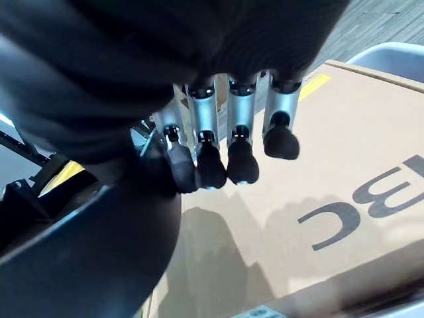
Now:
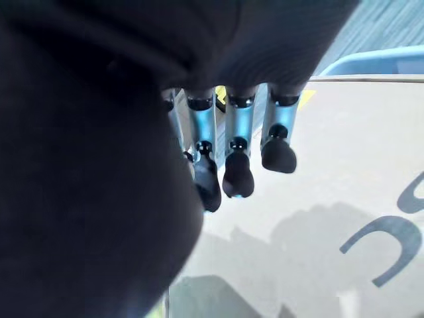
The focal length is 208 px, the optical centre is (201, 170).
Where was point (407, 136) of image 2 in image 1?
[385, 141]
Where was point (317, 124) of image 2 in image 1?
[320, 114]
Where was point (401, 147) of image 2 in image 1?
[376, 150]
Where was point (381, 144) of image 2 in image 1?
[362, 143]
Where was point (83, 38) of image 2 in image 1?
on the gripper
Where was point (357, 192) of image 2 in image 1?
[327, 180]
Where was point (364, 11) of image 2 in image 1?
out of view
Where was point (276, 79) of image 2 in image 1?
on the gripper
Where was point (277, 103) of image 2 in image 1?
on the gripper
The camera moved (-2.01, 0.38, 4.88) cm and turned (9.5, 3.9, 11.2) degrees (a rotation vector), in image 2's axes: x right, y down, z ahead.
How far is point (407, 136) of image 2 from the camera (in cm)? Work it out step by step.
In image 1: (385, 141)
Lens distortion: small
Without the rotation = (385, 141) rotated by (-9.5, -3.9, -11.2) degrees = (353, 145)
Parallax in x = 353 - 407 = -54 px
Pixels from centre = 353 - 201 = 152 px
Depth = (focal length * move right - pixels from centre * move ahead) / parallax = (208 * (-2.01) - 152 * 4.88) / (-54) = (-418.08 - 741.76) / (-54) = -1159.84 / (-54) = 21.5 cm
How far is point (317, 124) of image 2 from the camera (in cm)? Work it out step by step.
In image 1: (320, 114)
Lens distortion: small
Without the rotation = (320, 114) rotated by (-9.5, -3.9, -11.2) degrees = (289, 132)
Parallax in x = 289 - 317 = -28 px
Pixels from centre = 289 - 201 = 88 px
Depth = (focal length * move right - pixels from centre * move ahead) / parallax = (208 * (-2.01) - 88 * 4.88) / (-28) = (-418.08 - 429.44) / (-28) = -847.52 / (-28) = 30.3 cm
